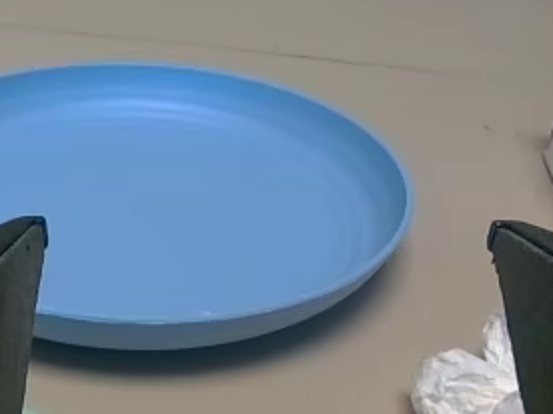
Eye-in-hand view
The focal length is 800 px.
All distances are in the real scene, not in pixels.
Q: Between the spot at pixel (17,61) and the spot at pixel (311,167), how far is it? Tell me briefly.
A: 20.1 centimetres
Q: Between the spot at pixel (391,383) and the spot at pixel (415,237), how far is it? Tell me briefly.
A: 8.3 centimetres
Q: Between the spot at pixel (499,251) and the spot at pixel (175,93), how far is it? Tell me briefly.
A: 24.7 centimetres
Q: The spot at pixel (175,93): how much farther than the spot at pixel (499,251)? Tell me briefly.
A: 22.8 centimetres.
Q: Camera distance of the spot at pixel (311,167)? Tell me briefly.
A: 30.8 centimetres, roughly.
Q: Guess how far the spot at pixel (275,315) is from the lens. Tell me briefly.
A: Looks like 21.2 centimetres.
